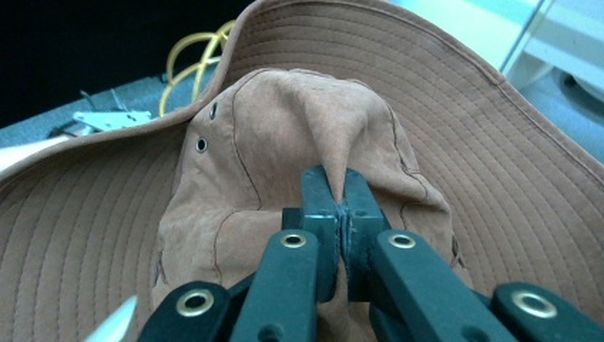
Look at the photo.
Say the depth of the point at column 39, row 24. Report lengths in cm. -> roughly 106.1 centimeters
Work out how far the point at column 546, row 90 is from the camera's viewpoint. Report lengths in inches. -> roughly 62.2 inches
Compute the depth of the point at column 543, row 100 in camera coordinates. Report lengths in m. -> roughly 1.532 meters
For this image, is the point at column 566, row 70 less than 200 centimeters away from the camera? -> yes
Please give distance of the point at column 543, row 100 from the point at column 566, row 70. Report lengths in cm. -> roughly 40.7 centimeters
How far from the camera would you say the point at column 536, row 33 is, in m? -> roughly 1.170 meters
